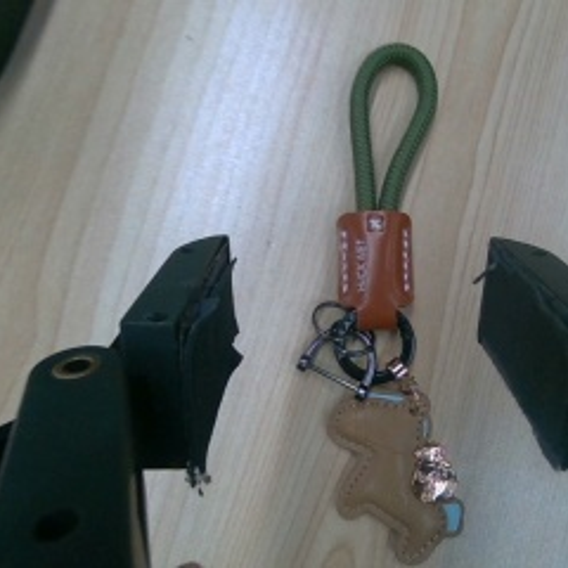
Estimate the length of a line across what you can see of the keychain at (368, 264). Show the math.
Actual size ≈ 15.9 cm
Endpoints: (357, 73), (385, 522)
Size in the image = √((385 − 357)² + (522 − 73)²) = 450 px
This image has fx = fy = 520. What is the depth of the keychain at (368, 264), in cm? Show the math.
Depth = focal length × actual size / size in the image = 520 × 15.9 / 450 = 18.4 cm
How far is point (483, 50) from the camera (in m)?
0.196
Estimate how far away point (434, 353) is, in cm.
18.3
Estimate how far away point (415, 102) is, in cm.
19.3
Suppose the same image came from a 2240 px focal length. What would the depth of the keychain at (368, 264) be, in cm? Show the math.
Depth = focal length × actual size / size in the image = 2240 × 15.9 / 450 = 79.1 cm
